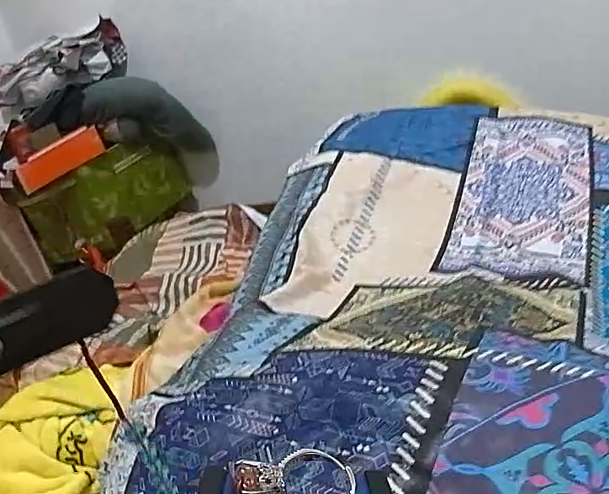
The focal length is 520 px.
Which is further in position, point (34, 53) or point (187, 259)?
point (34, 53)

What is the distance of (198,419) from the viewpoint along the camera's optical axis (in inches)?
13.42

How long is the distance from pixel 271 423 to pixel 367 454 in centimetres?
7.3

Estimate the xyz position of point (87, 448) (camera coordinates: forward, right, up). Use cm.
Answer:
(47.8, -22.7, -20.2)

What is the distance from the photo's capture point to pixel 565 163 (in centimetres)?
61.4

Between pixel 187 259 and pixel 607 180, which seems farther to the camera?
pixel 187 259

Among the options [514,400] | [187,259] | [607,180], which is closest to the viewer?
[514,400]

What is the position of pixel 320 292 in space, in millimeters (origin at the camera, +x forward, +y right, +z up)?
(549, 16, -48)

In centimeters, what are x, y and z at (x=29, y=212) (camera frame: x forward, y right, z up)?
(163.2, -94.5, 16.1)

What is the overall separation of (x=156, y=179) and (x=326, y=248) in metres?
1.252

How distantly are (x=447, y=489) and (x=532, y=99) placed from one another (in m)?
1.281

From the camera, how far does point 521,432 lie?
255 millimetres

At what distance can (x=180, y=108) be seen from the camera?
1.637 meters

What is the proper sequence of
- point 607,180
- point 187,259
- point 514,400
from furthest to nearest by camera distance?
1. point 187,259
2. point 607,180
3. point 514,400

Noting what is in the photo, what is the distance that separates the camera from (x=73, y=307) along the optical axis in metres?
0.123

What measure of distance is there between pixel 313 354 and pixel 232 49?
4.650ft

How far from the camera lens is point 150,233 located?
3.977 ft

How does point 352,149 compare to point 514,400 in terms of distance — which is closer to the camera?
point 514,400

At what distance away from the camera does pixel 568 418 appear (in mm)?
255

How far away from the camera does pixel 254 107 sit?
5.429 ft

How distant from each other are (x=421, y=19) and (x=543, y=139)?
795 millimetres

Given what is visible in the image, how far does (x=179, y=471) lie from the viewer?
1.037 feet

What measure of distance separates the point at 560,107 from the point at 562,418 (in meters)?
1.234
